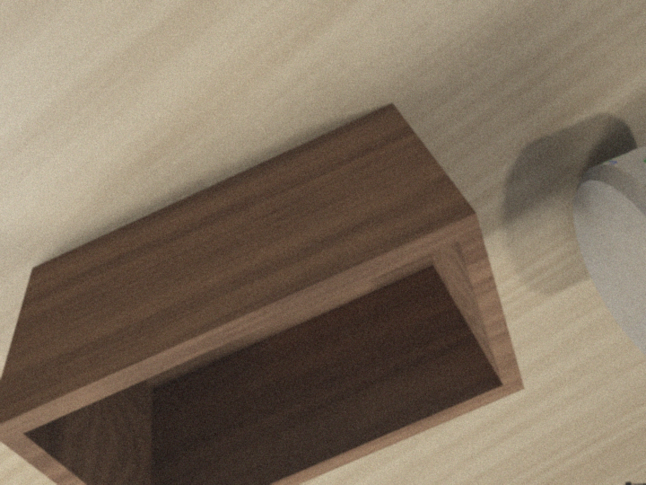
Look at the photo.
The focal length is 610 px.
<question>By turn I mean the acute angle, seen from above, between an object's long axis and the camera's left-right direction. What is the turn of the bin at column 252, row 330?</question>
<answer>21 degrees</answer>
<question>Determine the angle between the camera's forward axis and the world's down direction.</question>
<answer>37 degrees</answer>
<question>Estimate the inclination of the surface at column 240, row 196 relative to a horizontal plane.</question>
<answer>90 degrees</answer>
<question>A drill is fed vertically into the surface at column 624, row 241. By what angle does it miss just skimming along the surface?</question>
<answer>0 degrees</answer>
